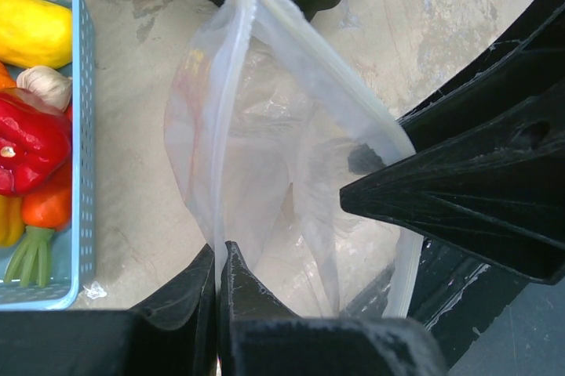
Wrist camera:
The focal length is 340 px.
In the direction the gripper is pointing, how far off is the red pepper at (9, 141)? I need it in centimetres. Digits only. 10.2
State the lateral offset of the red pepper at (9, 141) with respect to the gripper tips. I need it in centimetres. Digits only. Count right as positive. -15.5
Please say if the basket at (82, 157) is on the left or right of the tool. left
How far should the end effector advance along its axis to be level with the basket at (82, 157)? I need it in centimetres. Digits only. 12.9
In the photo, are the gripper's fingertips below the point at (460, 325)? no
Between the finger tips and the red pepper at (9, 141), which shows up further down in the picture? the finger tips
